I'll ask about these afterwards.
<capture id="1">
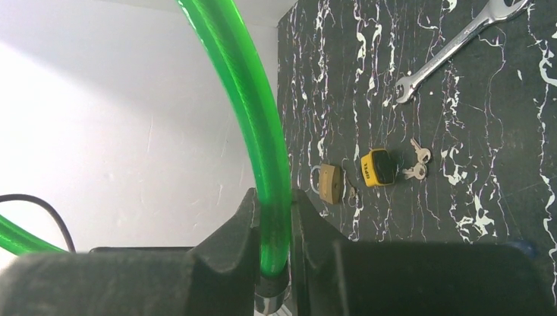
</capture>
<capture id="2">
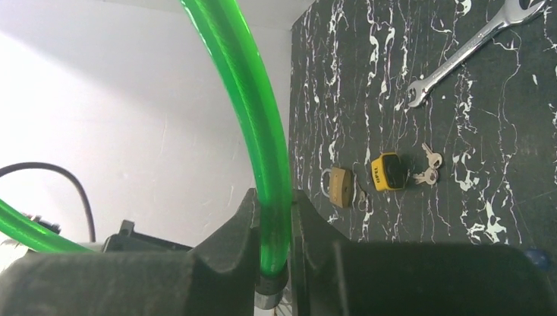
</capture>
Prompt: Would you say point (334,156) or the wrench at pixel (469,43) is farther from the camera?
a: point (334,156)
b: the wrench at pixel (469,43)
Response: a: point (334,156)

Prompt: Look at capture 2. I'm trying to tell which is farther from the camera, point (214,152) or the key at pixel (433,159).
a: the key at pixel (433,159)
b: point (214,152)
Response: b: point (214,152)

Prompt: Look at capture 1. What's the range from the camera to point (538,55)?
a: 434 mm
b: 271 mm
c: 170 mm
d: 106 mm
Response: b: 271 mm

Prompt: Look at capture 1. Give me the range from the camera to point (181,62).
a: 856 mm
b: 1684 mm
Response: a: 856 mm

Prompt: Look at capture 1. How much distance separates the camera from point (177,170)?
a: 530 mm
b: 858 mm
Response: b: 858 mm

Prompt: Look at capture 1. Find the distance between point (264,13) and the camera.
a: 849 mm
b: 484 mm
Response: a: 849 mm

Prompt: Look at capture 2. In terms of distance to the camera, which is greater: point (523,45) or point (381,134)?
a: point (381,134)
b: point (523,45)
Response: a: point (381,134)

